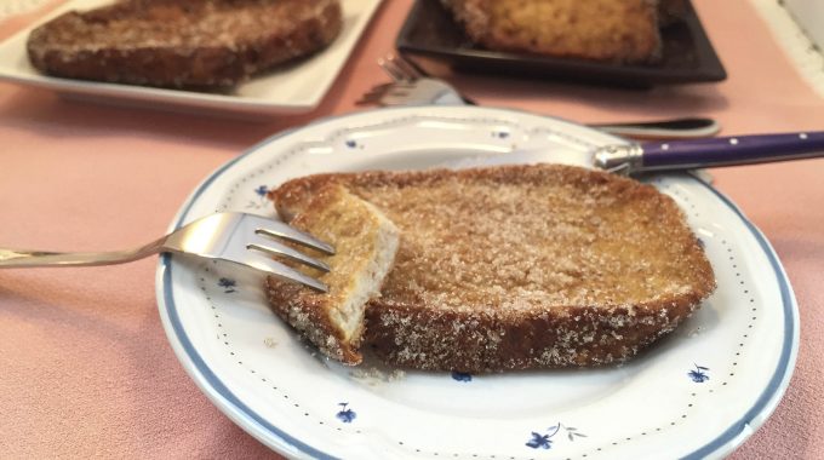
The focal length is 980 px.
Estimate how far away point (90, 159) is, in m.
0.385
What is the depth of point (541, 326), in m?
0.279
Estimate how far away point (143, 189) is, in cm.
36.8
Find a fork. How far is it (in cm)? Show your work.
Location: (445, 93)
Endpoints: (365, 93), (714, 133)
Size in pixels = sqrt((714 - 365)**2 + (133 - 93)**2) = 351 px
Actual size ~ 15.0 cm
Distance = focal length * actual size / size in pixels = 980 * 15.0 / 351 = 41.9 cm
